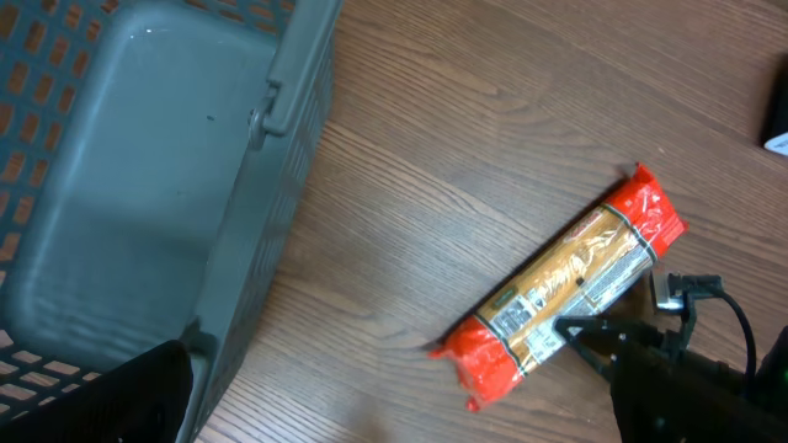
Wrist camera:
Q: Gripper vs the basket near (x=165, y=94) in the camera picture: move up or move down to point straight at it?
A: Up.
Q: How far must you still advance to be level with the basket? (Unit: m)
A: 0.358 m.
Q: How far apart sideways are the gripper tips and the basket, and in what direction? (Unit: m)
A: Left: 0.240 m.
